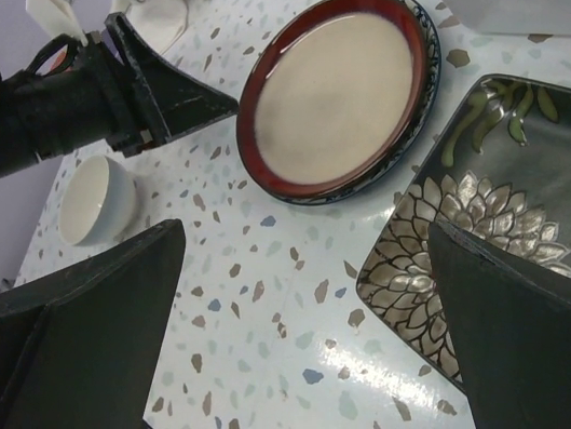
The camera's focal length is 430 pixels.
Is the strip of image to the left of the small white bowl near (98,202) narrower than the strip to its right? yes
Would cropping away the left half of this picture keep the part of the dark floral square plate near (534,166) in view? yes
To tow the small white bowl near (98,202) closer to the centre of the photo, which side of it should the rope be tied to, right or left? right
